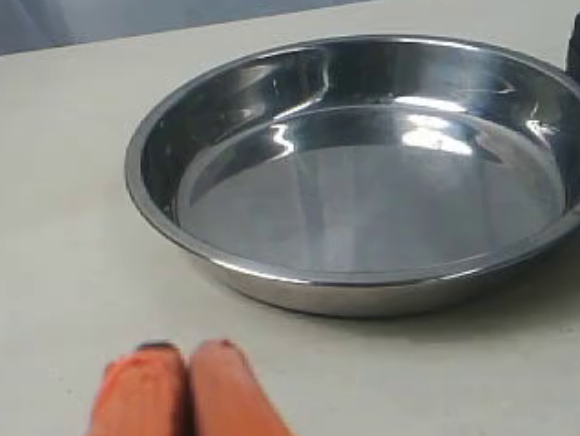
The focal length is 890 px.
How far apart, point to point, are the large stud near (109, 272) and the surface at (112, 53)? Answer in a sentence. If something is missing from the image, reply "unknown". unknown
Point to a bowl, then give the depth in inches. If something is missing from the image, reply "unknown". (372, 165), 19.9 in
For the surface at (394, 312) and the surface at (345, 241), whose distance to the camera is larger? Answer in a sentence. I'd go with the surface at (345, 241).
